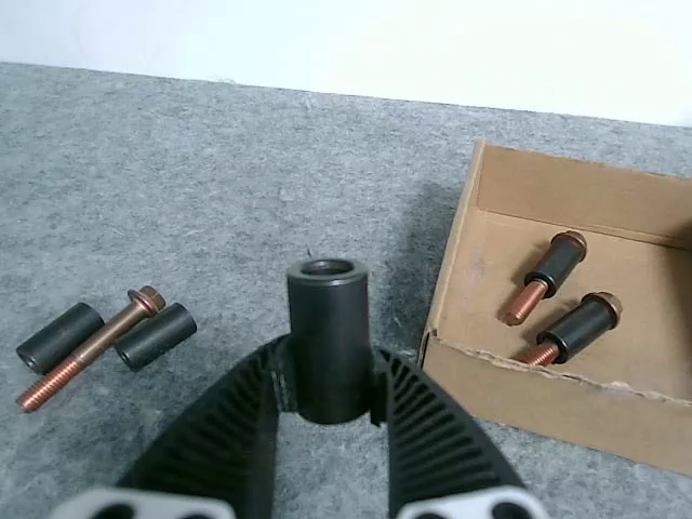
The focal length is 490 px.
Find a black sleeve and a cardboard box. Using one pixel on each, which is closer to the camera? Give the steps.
Black sleeve: at (327, 325), depth: about 11.2 cm
Cardboard box: at (541, 395), depth: about 18.8 cm
Comparison: 11.2 < 18.8
Closer to the camera: black sleeve
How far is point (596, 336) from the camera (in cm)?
23.5
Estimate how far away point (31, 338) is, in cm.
22.3
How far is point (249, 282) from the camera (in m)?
0.269
